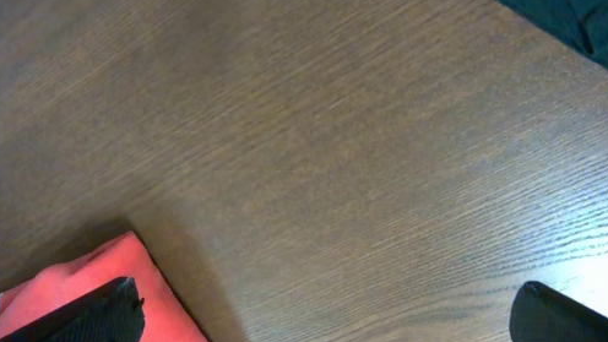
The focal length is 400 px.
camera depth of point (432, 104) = 24.9 centimeters.
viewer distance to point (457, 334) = 27.4 centimeters.
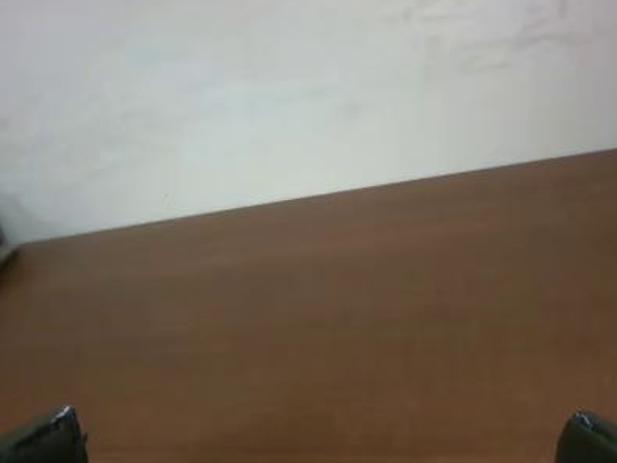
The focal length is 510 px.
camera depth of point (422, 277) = 43.1 centimeters.
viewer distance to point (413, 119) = 58.7 centimeters.
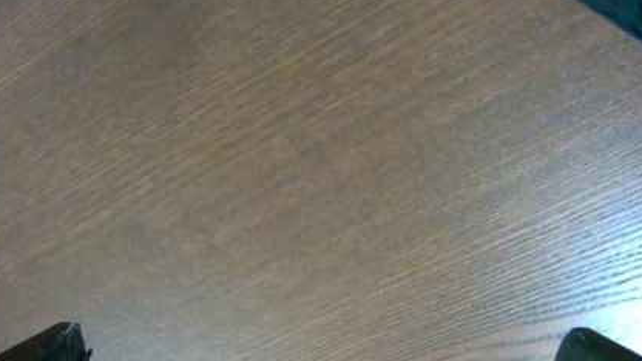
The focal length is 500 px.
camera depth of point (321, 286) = 28.3 centimeters.
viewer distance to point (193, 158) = 28.2 centimeters.
